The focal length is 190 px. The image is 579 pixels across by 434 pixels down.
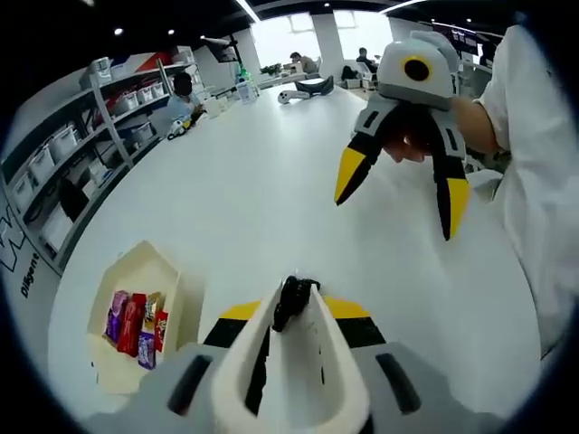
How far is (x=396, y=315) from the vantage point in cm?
12.0

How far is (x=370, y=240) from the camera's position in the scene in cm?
17.5

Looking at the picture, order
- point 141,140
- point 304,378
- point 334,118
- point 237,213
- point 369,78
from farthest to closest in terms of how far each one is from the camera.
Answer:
point 369,78, point 141,140, point 334,118, point 237,213, point 304,378

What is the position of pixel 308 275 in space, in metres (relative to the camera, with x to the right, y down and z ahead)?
(0.013, 0.052, 0.165)

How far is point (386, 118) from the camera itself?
0.496 feet

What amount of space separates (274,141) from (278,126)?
10.9 cm

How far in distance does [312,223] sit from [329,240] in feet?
0.096

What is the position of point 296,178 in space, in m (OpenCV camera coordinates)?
(0.003, -0.055, 0.273)

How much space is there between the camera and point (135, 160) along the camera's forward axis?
5.748 ft

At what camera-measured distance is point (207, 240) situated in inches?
8.78

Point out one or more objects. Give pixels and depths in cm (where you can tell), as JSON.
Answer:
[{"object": "bare table", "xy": [225, 190], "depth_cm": 29.6}, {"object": "cream container", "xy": [172, 271]}]

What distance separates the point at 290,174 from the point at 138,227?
0.323m

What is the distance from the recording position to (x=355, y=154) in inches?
5.90

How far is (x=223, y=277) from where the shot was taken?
181 millimetres

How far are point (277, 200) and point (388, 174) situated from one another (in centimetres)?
15.8

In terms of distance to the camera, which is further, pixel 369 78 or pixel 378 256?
pixel 369 78

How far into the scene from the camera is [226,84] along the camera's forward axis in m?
3.591

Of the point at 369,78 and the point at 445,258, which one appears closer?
the point at 445,258
